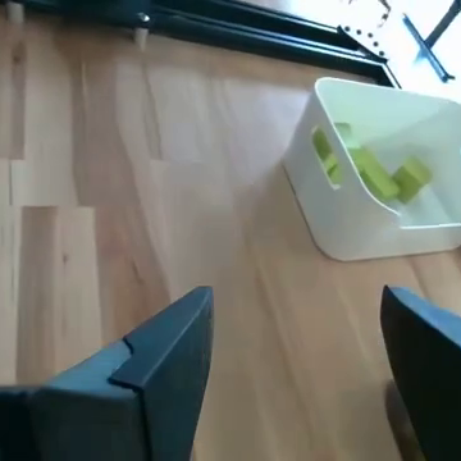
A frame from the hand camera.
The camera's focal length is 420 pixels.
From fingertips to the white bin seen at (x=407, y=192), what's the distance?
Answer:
0.345 meters
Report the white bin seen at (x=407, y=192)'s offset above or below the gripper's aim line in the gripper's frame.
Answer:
down 0.055 meters
